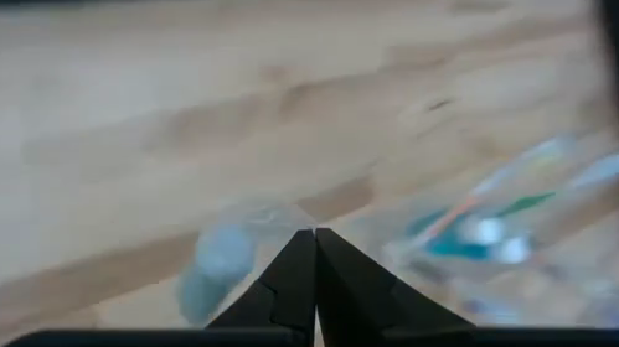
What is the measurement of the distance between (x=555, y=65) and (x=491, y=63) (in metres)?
0.123

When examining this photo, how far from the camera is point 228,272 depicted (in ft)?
1.100

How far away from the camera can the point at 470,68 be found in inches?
19.10

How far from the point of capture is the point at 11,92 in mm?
268

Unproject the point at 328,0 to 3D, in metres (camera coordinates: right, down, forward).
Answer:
(0.018, -0.171, 0.398)

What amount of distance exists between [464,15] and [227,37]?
11.70 inches

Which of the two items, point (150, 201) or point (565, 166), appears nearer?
point (150, 201)

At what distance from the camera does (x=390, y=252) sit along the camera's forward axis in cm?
41.6

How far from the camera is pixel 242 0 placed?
1.164 ft

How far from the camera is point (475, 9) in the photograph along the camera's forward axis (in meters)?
0.496

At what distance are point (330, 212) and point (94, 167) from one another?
208 millimetres

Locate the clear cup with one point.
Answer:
(501, 226)

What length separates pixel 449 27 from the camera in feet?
1.551

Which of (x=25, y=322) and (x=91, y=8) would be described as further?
(x=91, y=8)

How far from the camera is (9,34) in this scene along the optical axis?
10.57 inches

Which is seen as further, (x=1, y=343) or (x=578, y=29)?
(x=578, y=29)

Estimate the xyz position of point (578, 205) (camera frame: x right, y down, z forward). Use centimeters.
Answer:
(36.3, 4.3, 56.7)

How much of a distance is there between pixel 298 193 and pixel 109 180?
161 millimetres
